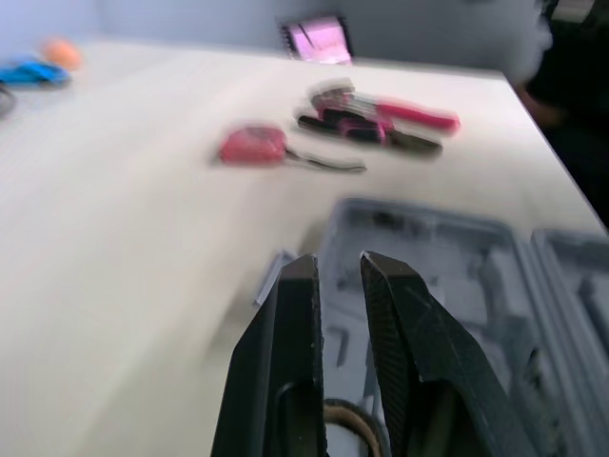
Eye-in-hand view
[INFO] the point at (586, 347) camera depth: 16.2 cm.
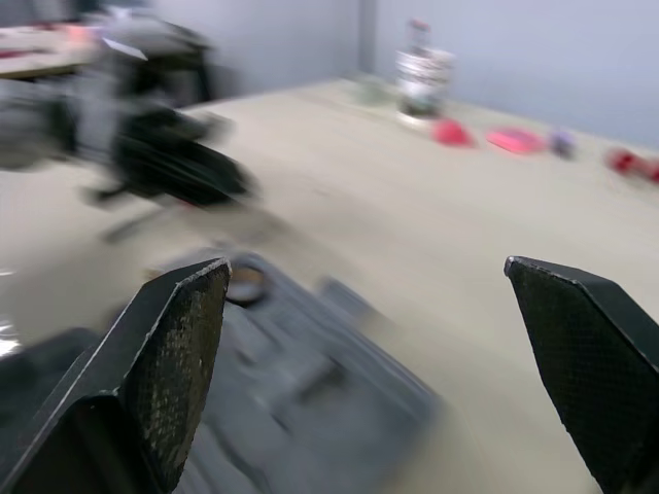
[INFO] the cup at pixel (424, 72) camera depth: 58.2 cm.
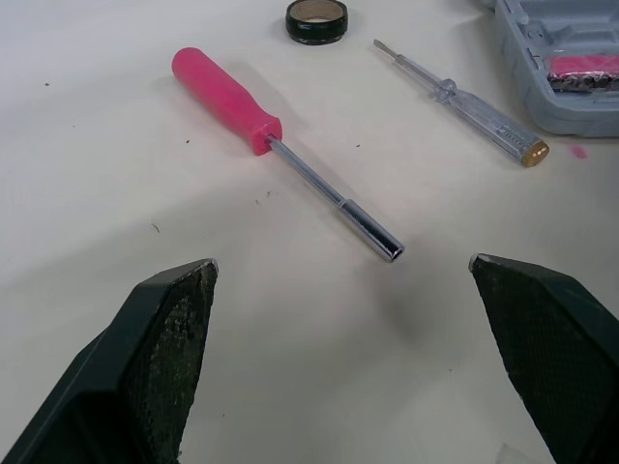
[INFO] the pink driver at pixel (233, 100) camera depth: 17.4 cm.
